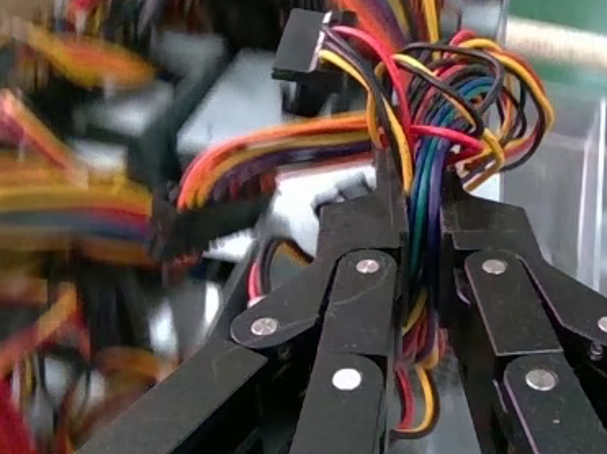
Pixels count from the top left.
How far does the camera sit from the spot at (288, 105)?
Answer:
The depth is 36.4 centimetres.
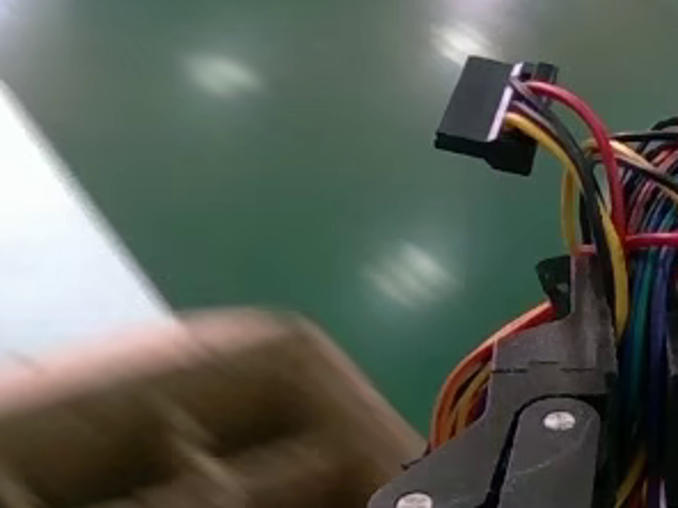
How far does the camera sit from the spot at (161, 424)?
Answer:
The depth is 63.0 centimetres.
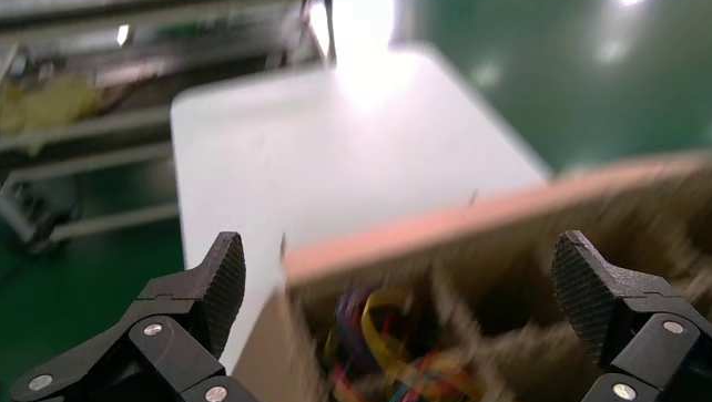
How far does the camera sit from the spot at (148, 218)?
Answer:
The depth is 191.8 centimetres.
